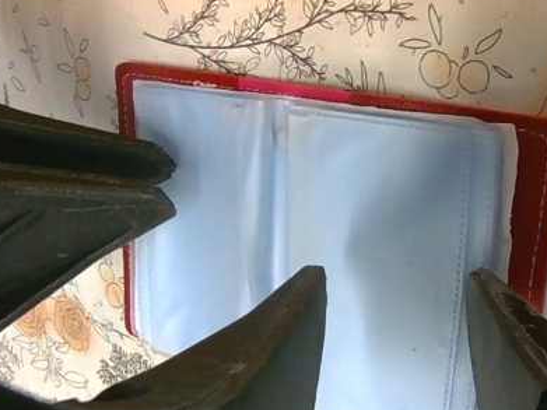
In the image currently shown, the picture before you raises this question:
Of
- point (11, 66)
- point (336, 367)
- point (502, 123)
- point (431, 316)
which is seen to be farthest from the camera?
point (11, 66)

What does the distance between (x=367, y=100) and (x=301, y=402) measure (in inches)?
3.28

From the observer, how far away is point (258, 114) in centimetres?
18.5

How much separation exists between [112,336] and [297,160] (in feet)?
0.467

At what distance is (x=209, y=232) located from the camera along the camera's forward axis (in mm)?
207

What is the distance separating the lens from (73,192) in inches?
7.31

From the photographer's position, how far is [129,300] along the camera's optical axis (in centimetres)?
24.7

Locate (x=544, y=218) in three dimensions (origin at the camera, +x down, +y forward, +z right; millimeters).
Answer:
(3, 134, 64)

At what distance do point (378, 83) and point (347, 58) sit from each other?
0.012 metres

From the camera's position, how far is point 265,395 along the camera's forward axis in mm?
85

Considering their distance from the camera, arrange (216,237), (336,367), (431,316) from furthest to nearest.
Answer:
(216,237), (336,367), (431,316)

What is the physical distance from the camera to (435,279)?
0.507 ft

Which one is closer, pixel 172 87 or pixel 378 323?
pixel 378 323

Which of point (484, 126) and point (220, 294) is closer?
point (484, 126)

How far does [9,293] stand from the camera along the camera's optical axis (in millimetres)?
206

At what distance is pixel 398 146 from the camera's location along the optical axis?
154 mm

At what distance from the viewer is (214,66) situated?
198mm

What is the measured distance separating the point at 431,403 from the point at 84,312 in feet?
0.579

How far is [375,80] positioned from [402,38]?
1.3 cm

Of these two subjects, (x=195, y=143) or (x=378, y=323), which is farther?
(x=195, y=143)

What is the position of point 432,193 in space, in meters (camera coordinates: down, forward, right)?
(-0.003, 0.150, 0.041)

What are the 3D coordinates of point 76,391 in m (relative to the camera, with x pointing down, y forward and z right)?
(0.088, 0.310, -0.091)

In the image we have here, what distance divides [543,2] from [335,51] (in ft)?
0.193
